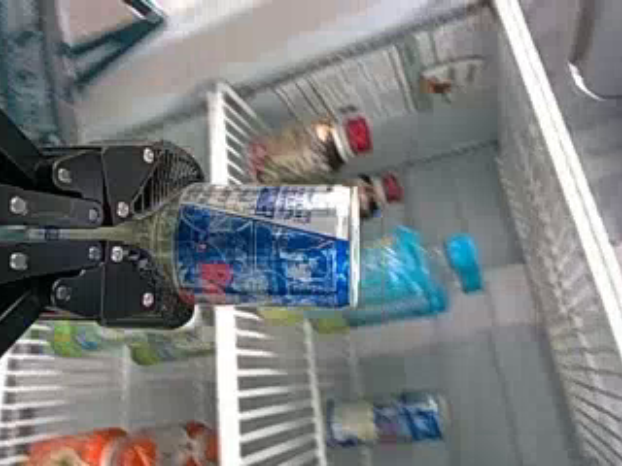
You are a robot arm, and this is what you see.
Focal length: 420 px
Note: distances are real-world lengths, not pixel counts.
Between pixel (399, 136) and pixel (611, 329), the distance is 16.0 inches.
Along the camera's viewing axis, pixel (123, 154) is 5.7 inches out.
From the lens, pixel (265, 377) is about 16.6 inches away.
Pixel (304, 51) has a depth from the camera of 16.9 inches.
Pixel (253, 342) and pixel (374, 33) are 12.8 inches apart.
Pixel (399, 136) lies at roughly 23.4 inches from the camera.
